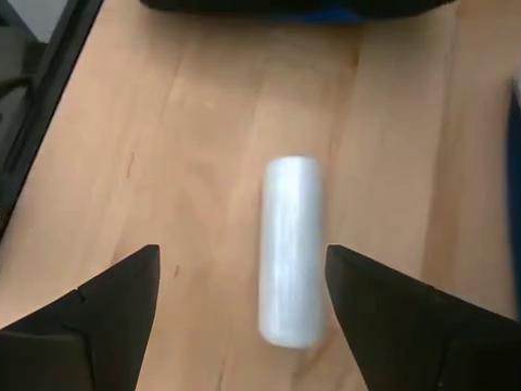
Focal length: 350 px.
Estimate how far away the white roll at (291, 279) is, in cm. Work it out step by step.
Physical size ~ 7.6 cm
Edges: (291, 156), (291, 348)
Size in the image = 348 - 156 = 192 px
Distance = focal length * physical size / size in the image = 350 * 7.6 / 192 = 13.9 cm
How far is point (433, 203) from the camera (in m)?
0.158
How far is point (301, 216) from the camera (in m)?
0.143
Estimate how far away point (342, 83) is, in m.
0.174
